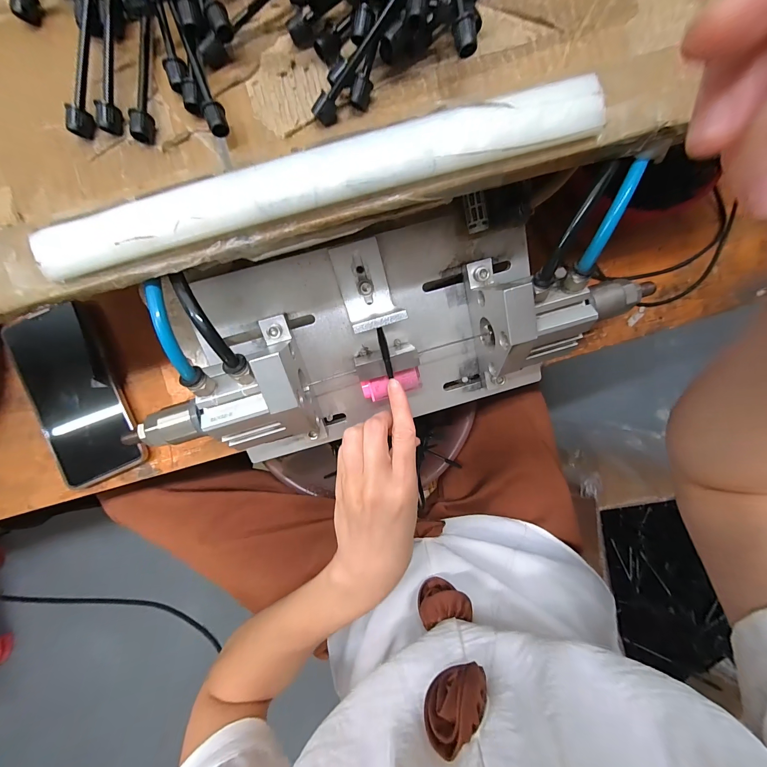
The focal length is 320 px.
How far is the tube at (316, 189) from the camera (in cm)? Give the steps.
Edge pixels: (32, 258), (604, 98)
Actual size parallel to the image plane: about 29.6 cm
Size in the image = sqrt((604 - 32)^2 + (258 - 98)^2) = 594 px
Depth = focal length * actual size / size in the image = 320 * 29.6 / 594 = 15.9 cm
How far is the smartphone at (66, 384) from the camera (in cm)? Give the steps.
Edge pixels: (41, 312), (112, 477)
Actual size parallel to the image plane: about 16.7 cm
Size in the image = sqrt((112 - 41)^2 + (477 - 312)^2) = 180 px
Depth = focal length * actual size / size in the image = 320 * 16.7 / 180 = 29.7 cm
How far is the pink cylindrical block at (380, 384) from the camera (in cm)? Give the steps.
Edge pixels: (363, 394), (420, 377)
Actual size parallel to the image plane: about 4.8 cm
Size in the image = sqrt((420 - 363)^2 + (394 - 377)^2) = 59 px
Depth = focal length * actual size / size in the image = 320 * 4.8 / 59 = 26.0 cm
